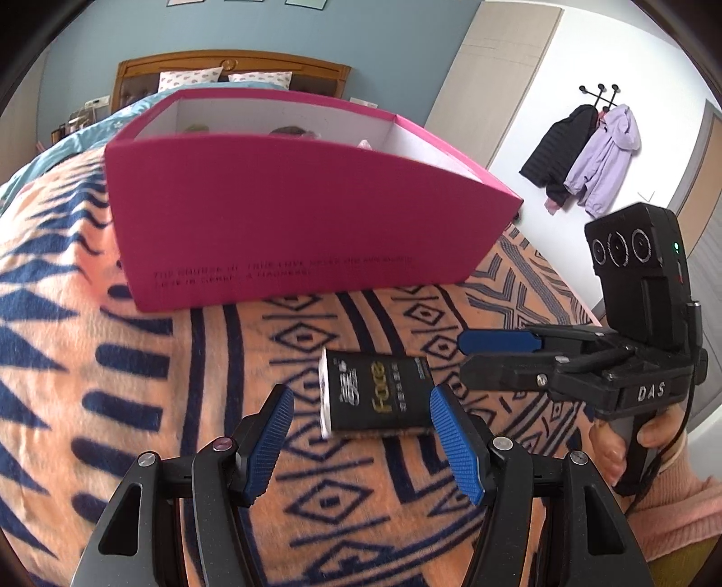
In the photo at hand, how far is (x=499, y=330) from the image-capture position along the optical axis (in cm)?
16.7

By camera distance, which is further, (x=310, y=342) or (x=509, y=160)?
(x=509, y=160)

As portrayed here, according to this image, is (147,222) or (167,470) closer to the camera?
(167,470)

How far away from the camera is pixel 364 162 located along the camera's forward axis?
12.3 centimetres

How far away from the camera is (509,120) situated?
4.368ft

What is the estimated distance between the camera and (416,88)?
5.637 ft

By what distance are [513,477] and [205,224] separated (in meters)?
0.16

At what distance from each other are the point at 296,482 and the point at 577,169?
5.326 feet

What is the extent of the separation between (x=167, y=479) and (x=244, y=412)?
0.07 m

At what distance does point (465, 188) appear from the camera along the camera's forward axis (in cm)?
16.5

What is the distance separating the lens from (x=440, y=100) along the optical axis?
1794 millimetres

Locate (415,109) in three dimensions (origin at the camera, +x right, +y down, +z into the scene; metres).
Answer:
(0.455, -1.817, 1.882)

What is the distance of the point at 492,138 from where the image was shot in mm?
1498

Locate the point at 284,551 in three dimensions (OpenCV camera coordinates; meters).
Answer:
(-0.034, 0.101, 0.085)

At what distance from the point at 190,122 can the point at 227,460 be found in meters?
0.34

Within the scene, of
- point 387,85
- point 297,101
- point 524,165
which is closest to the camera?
point 297,101

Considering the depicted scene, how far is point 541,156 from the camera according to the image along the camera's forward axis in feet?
3.90

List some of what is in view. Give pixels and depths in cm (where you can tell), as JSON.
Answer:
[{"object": "pink box", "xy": [294, 226], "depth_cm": 14.0}, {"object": "orange blanket", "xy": [113, 344]}, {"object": "black tissue pack", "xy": [376, 395], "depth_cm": 13.8}]
